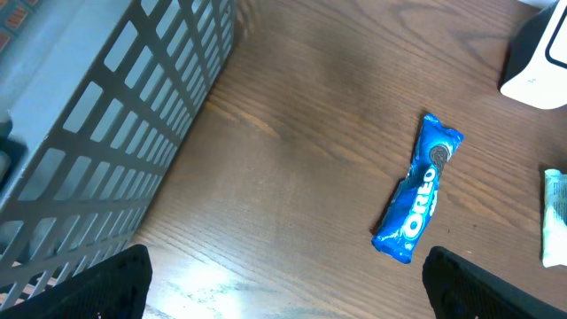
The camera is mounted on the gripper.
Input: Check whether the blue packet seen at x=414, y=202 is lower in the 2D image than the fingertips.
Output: no
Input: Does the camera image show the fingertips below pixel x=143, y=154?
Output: yes
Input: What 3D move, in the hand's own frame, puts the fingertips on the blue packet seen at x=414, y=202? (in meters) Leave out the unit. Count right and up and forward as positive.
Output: (0.154, -0.124, 0.216)
